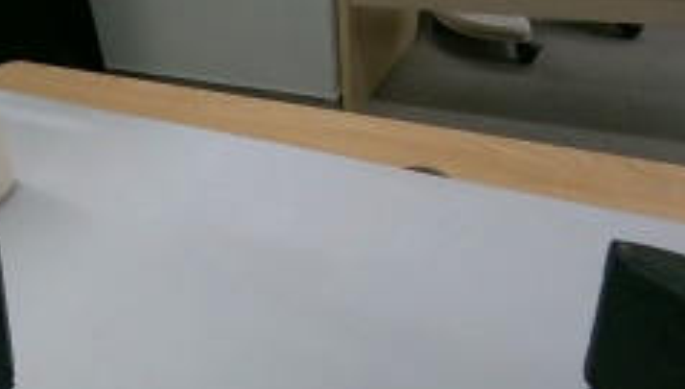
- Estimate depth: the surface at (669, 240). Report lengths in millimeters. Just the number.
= 389
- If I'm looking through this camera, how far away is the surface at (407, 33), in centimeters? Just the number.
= 201.8
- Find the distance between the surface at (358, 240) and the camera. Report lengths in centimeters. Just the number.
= 40.1
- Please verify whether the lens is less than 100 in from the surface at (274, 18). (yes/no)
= yes
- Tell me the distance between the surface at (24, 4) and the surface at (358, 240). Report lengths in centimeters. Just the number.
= 117.6
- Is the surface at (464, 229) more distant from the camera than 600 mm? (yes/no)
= no
